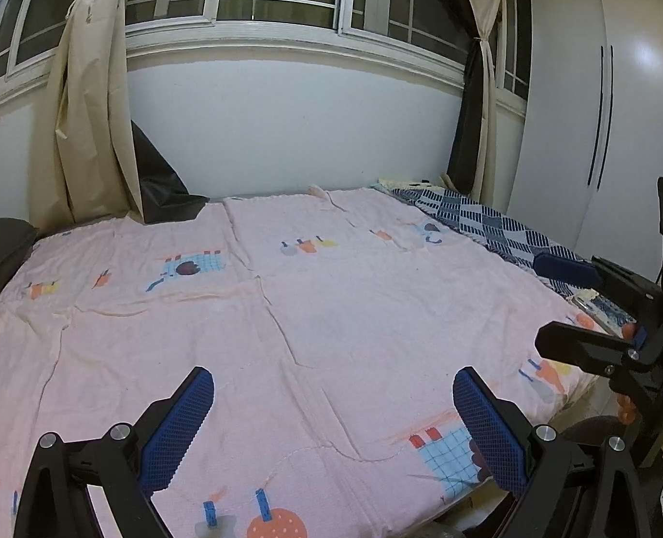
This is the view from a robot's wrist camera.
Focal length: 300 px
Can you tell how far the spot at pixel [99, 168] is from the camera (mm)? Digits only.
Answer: 639
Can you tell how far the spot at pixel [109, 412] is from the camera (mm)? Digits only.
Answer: 216
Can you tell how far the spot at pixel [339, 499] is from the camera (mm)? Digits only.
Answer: 180
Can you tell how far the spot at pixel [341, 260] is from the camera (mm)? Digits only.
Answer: 544
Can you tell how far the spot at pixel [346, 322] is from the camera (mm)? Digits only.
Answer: 386
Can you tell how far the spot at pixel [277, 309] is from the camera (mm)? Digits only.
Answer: 399
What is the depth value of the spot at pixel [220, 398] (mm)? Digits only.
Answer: 260
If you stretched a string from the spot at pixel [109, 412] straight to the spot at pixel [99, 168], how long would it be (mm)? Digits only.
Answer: 763
